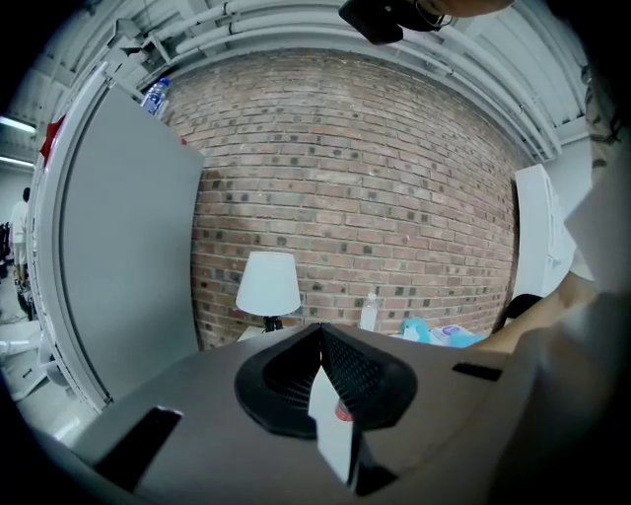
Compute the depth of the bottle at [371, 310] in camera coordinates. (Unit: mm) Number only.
579

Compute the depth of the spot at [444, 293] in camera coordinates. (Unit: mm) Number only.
648

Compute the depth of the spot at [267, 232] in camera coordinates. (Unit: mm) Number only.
598

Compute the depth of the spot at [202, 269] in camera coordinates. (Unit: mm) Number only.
594

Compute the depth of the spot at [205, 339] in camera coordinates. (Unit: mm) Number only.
612

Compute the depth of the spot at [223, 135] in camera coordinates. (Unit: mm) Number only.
561

